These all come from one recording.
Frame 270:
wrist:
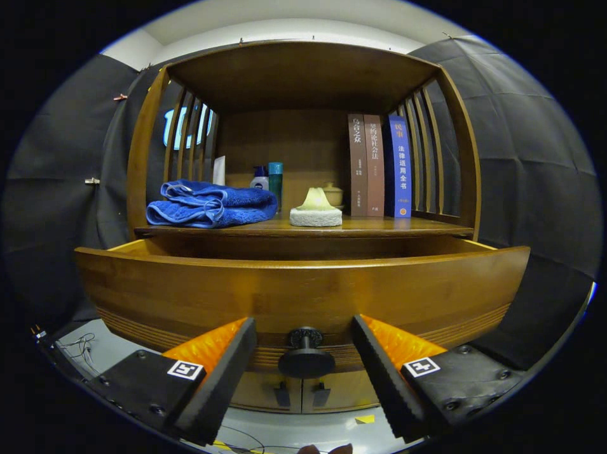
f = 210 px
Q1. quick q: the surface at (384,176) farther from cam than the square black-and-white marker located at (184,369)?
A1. yep

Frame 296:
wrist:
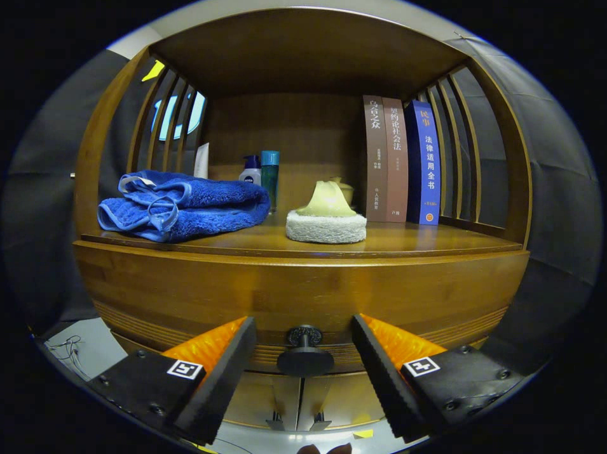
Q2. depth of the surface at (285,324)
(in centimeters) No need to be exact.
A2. 13 cm

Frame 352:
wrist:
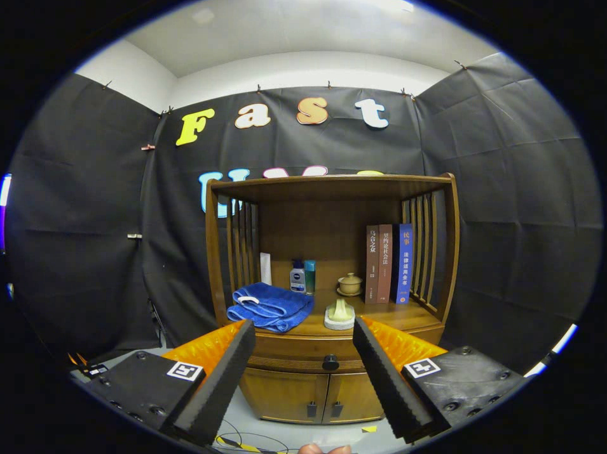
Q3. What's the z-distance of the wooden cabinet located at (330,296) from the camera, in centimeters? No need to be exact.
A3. 66 cm

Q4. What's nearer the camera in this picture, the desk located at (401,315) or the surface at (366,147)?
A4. the desk located at (401,315)

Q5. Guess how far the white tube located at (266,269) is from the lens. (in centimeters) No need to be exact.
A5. 69 cm

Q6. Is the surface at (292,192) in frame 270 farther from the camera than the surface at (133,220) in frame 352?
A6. nope

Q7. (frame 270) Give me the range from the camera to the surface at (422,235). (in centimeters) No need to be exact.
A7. 25 cm

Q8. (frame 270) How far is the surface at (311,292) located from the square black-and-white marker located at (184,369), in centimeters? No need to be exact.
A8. 10 cm

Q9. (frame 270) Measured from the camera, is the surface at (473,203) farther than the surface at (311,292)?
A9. yep

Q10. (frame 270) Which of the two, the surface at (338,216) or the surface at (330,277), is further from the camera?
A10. the surface at (338,216)

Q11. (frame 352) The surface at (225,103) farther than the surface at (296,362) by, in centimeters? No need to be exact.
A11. 73 cm

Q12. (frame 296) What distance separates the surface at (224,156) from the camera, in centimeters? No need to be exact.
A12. 47 cm

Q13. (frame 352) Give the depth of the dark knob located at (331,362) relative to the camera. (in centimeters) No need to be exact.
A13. 36 cm

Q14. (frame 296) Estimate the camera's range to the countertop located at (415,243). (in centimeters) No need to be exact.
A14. 17 cm

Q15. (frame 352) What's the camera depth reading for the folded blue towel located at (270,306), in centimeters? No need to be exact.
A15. 46 cm

